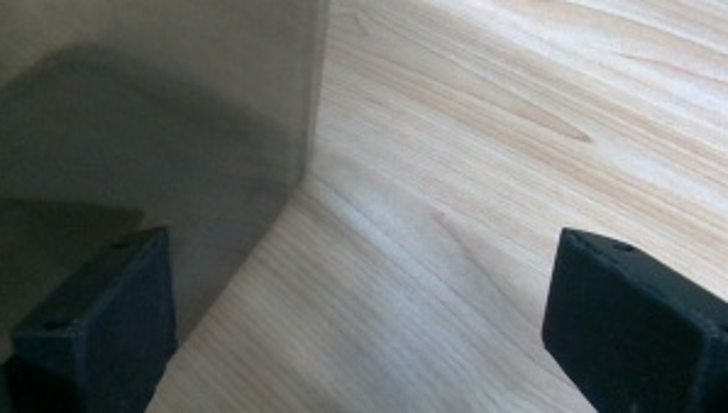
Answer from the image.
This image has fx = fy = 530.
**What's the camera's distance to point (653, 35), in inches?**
Roughly 8.7 in.

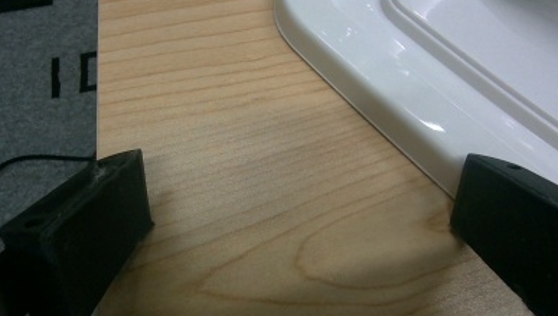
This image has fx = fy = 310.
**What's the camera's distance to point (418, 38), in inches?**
Roughly 5.0 in.

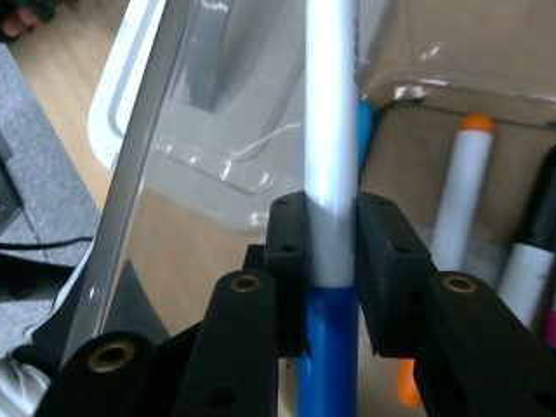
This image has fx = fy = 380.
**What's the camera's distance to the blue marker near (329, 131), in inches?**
Roughly 3.9 in.

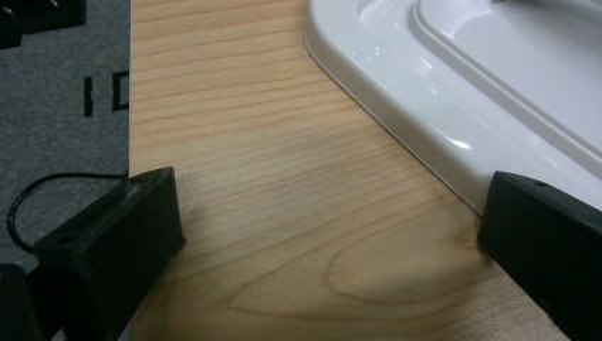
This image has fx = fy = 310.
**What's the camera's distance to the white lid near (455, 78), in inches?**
Roughly 4.9 in.

